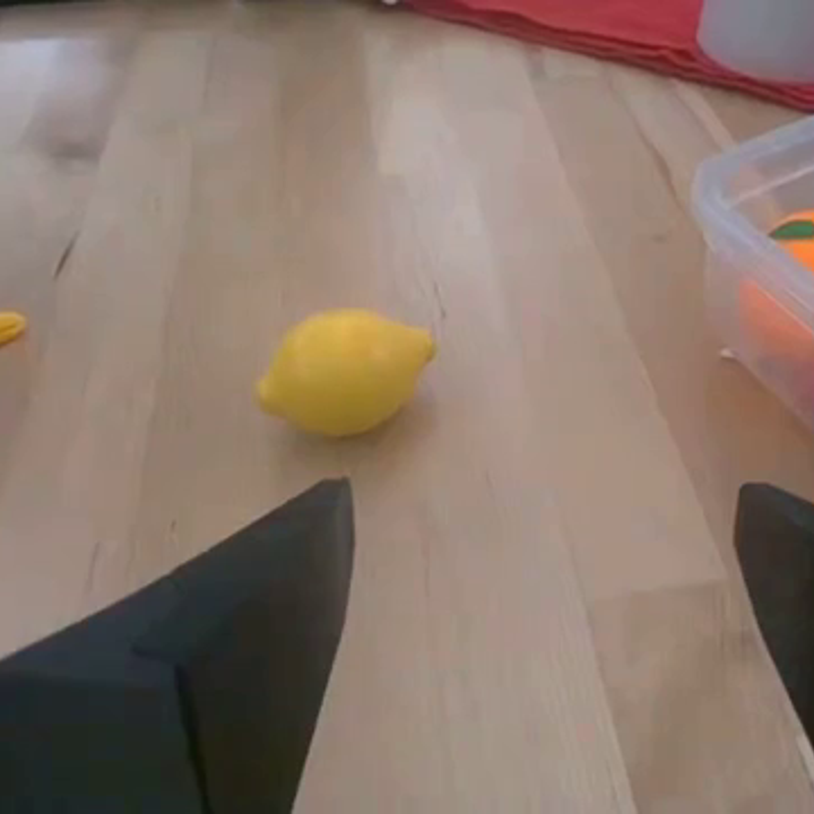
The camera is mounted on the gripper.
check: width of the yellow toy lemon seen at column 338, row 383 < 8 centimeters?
yes
